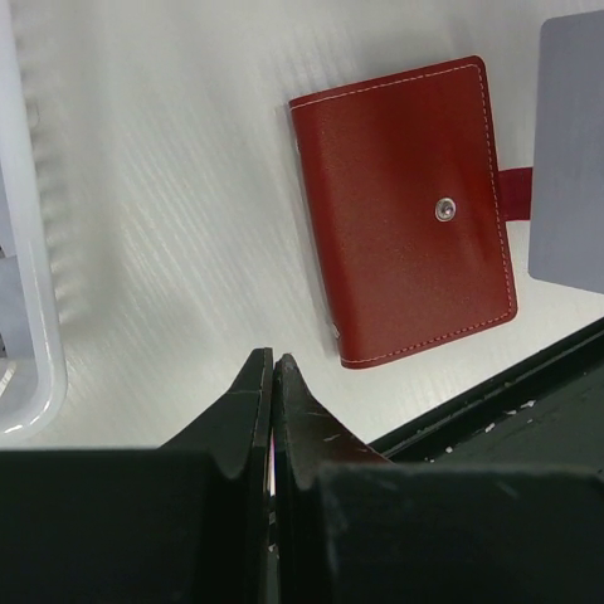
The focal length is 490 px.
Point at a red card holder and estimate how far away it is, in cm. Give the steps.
Pixel: (404, 214)
Opposite edges: (391, 74), (453, 340)
Size in pixels = √((453 − 391)² + (340 − 74)²) = 273 px
True size ≈ 10.4 cm
Distance = focal length × true size ÷ size in pixels = 490 × 10.4 ÷ 273 = 18.7 cm
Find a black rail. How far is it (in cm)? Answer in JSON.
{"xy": [537, 403], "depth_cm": 23.9}
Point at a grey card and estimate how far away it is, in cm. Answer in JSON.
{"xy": [602, 139], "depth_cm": 14.3}
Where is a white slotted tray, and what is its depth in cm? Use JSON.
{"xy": [37, 227], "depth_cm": 13.3}
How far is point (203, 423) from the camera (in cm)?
9.1
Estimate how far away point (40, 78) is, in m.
0.159
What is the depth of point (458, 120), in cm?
18.0
